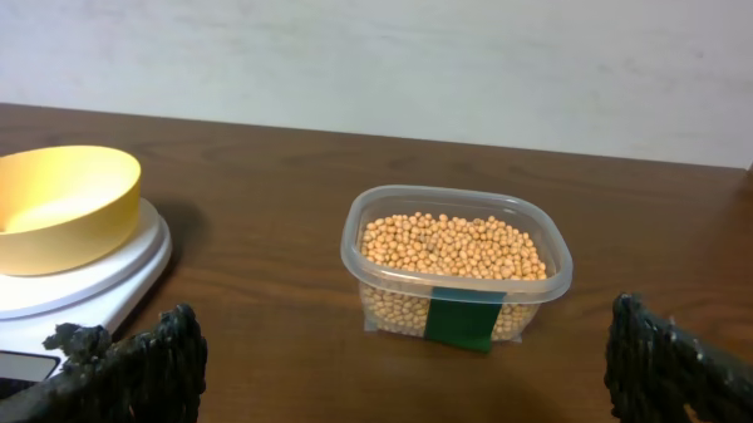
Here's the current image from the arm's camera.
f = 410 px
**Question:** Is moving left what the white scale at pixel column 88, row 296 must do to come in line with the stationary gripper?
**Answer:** no

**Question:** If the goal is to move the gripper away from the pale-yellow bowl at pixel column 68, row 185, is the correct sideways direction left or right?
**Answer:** right

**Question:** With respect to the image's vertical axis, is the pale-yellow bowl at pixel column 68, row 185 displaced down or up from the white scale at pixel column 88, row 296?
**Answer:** up

